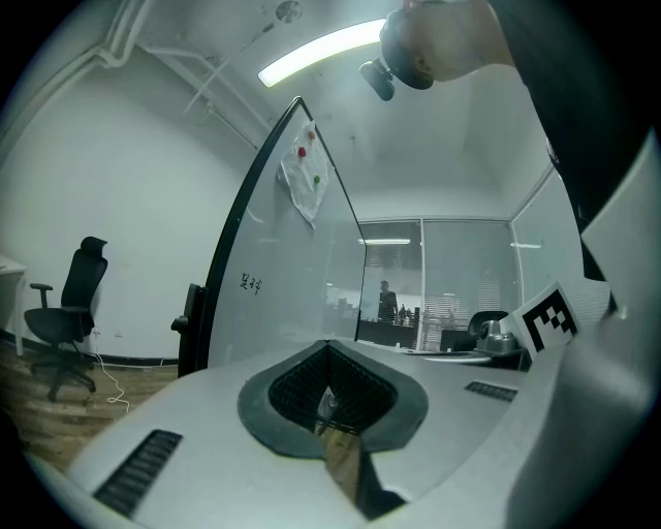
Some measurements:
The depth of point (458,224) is 5.2 ft.
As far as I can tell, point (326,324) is 2.0 ft from the camera.
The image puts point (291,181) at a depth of 1.1 ft.
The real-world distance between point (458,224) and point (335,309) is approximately 6.4 ft.
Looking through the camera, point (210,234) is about 5.3 ft away.
